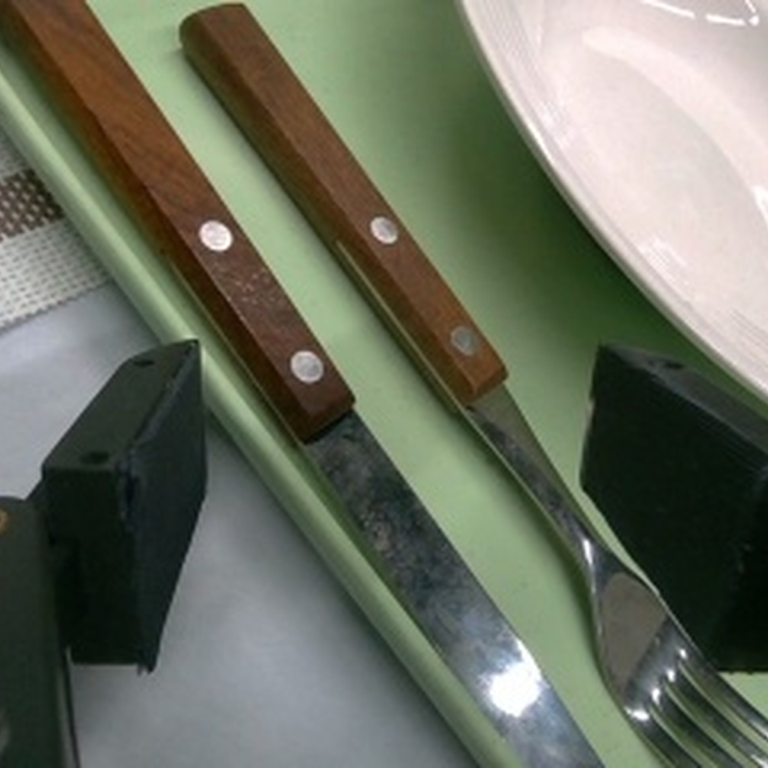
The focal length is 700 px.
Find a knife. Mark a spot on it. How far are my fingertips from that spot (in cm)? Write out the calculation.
Where the fingertips would meet: at (389, 424), depth ~ 11.2 cm
Knife: at (120, 129), depth ~ 11.9 cm
Forward = object depth - fingertip depth = 11.9 - 11.2 = 0.7 cm
Right of the fingertips ~ -4.6 cm
Down from the fingertips ~ -5.0 cm
Total distance = sqrt(forward**2 + right**2 + down**2) = sqrt(0.7**2 + (-4.6)**2 + (-5.0)**2) = 6.8 cm
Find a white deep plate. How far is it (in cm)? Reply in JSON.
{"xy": [756, 168], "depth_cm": 22.7}
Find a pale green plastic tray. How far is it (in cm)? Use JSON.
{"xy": [379, 56], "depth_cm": 17.8}
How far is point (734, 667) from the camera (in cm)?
7.5
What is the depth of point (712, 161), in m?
0.220
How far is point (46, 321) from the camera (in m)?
0.115
